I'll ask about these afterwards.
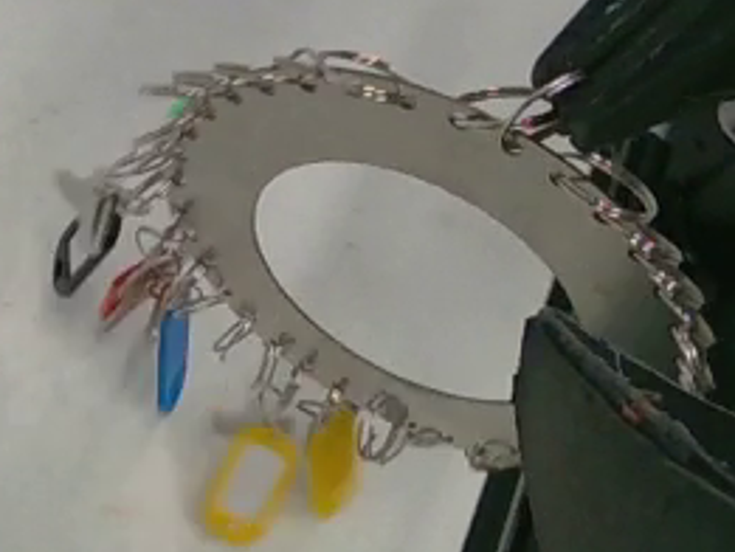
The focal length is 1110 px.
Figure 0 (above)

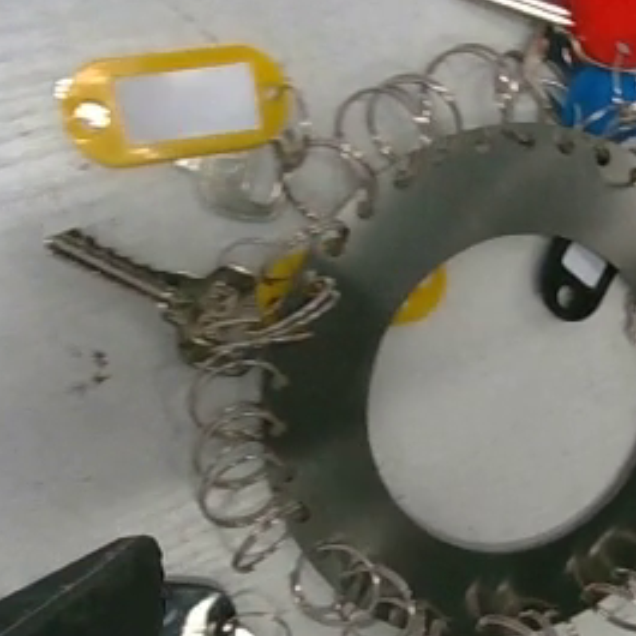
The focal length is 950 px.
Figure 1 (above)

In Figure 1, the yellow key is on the left.
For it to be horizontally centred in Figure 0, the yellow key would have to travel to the right.
